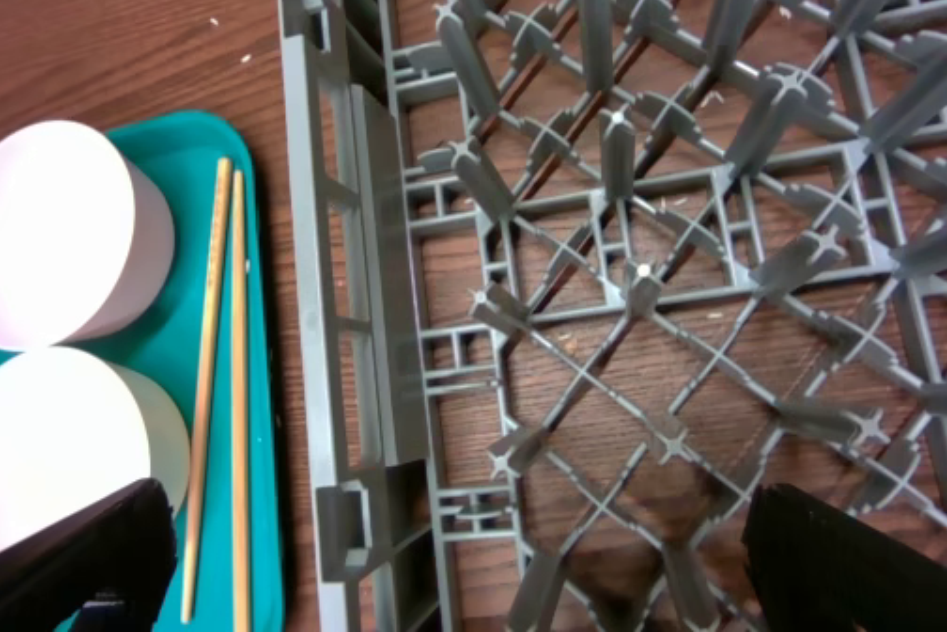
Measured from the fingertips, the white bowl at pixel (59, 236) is 340mm away.
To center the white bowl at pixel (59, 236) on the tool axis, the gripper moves 227mm left and 42mm down.
